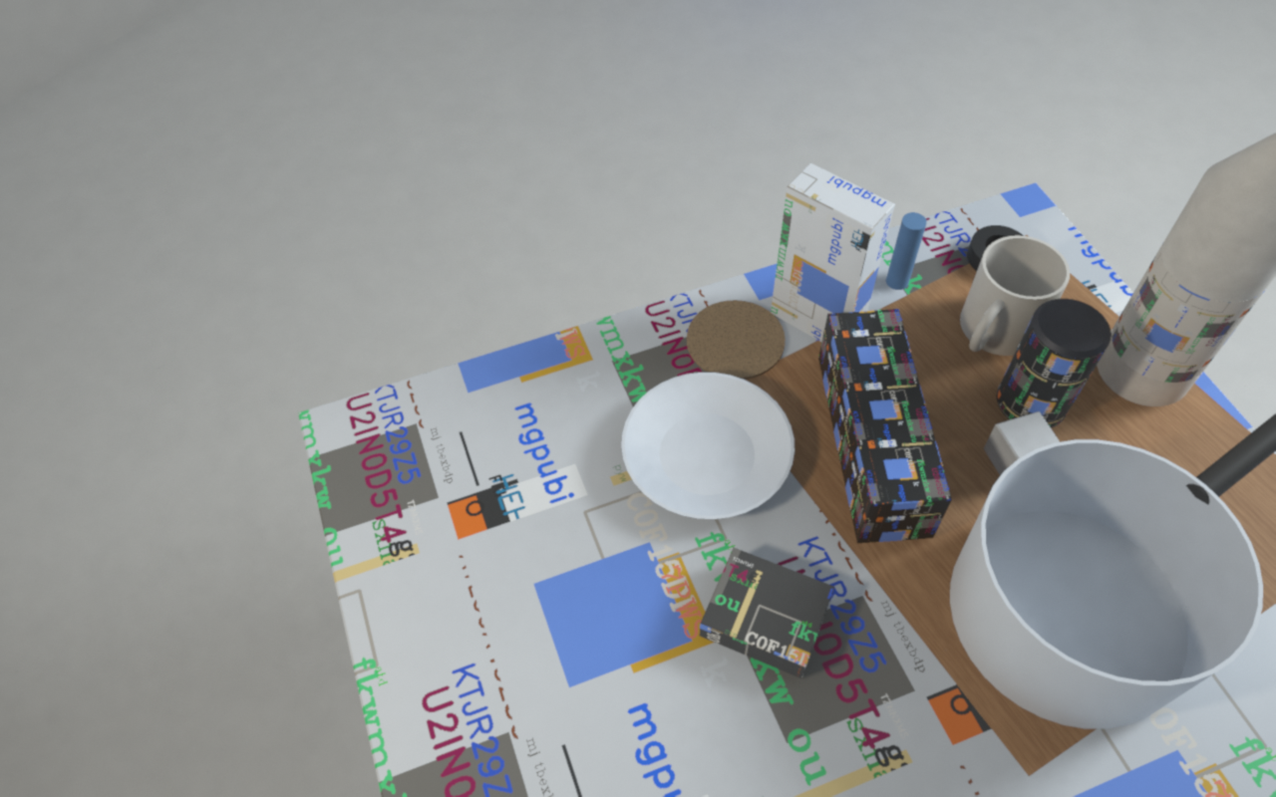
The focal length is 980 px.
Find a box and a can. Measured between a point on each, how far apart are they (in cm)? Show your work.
Box: pixel (881, 427), depth ≈ 84.8 cm
Can: pixel (1054, 360), depth ≈ 83.9 cm
Difference in the image plane ≈ 15.7 cm
Depth difference = 84.8 - 83.9 = 0.9 cm
Straight-line distance = sqrt(difference in the image plane^2 + depth difference^2) = sqrt(15.7^2 + 0.9^2) = 15.7 cm
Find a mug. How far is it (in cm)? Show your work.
Location: (1003, 307)
Edge pixels: (993, 353), (1036, 239)
Apparent size = sqrt((1036 - 993)^2 + (353 - 239)^2) = 122 px
True size ≈ 11.7 cm
Depth = focal length * true size / apparent size = 980 * 11.7 / 122 = 94.0 cm
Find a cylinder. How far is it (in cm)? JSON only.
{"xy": [905, 250], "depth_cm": 98.1}
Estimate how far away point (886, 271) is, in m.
1.045
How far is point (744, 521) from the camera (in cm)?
88.1
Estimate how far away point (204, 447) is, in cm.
179.5
